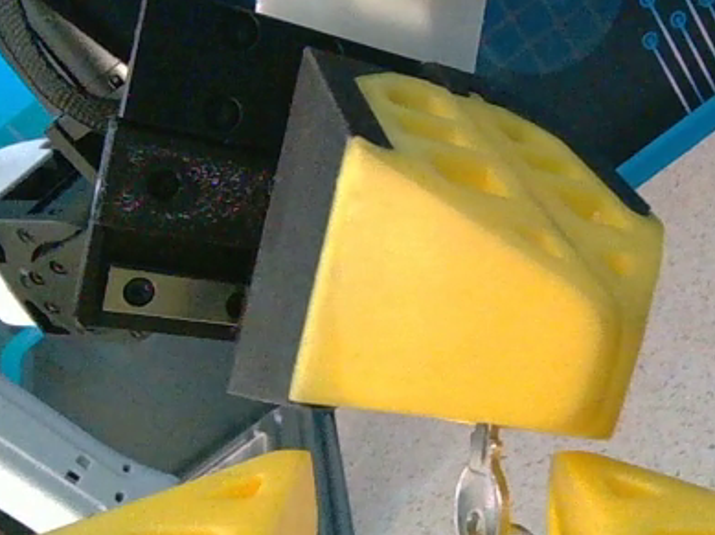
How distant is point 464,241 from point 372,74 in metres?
0.044

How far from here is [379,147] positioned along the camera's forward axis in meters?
0.083

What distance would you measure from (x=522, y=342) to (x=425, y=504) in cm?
51.5

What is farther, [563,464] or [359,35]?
[359,35]

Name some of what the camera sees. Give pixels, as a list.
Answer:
- small silvery key (475, 497)

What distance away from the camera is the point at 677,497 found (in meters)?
0.074

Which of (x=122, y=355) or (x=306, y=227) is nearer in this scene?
(x=306, y=227)

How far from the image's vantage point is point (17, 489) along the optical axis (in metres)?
0.424

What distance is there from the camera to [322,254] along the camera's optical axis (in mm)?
85

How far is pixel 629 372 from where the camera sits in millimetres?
78

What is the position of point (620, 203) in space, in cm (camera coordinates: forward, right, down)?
(10.2, 3.8, -0.9)

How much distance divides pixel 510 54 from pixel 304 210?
0.674 m

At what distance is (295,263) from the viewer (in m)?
0.095

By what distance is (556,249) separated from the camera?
7.9 centimetres

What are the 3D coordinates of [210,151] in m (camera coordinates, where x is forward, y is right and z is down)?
(0.136, -0.027, -0.022)

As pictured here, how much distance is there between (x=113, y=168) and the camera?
0.133m

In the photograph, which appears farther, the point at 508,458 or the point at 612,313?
the point at 508,458
